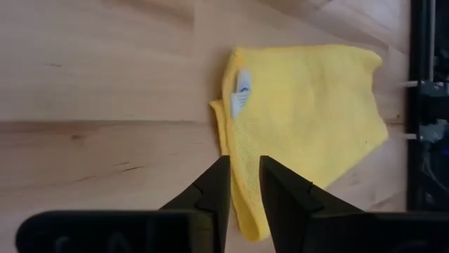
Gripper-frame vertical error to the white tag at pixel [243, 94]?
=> Up by 1.6cm
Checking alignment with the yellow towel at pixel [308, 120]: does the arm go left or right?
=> Right
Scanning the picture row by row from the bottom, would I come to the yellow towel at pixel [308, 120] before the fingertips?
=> No
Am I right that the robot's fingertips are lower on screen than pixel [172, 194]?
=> No
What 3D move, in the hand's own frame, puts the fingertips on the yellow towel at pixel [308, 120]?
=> Right by 8.4cm, down by 2.5cm and forward by 15.4cm
